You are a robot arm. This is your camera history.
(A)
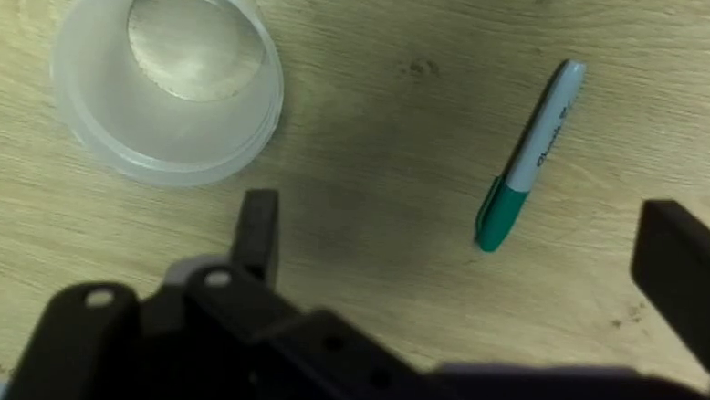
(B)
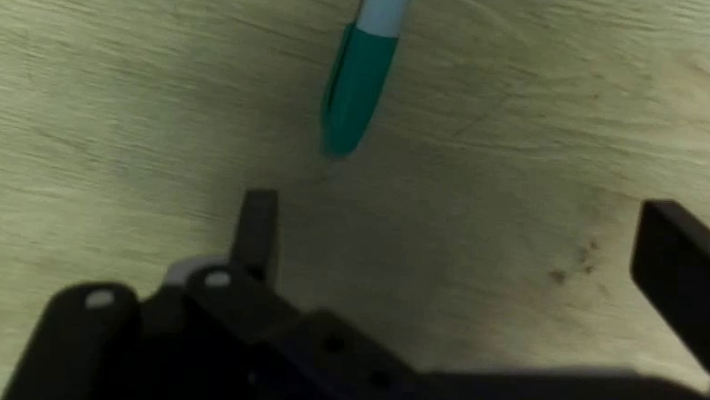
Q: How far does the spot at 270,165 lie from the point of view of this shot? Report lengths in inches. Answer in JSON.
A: {"answer_in": 11.8}
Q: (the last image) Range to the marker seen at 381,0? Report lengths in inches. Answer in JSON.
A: {"answer_in": 9.7}
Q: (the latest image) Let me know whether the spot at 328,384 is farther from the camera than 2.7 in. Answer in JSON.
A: {"answer": true}
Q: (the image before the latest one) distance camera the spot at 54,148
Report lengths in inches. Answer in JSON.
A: {"answer_in": 17.1}
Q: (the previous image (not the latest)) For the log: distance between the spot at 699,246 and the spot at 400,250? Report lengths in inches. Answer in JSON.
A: {"answer_in": 13.7}
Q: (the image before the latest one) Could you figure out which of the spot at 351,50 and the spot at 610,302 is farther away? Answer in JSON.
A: {"answer": "spot at 610,302"}
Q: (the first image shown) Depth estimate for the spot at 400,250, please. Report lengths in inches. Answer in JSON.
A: {"answer_in": 19.0}
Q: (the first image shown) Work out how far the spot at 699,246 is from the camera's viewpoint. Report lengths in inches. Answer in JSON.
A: {"answer_in": 5.4}
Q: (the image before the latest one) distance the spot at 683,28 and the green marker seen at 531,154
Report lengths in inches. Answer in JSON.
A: {"answer_in": 4.5}
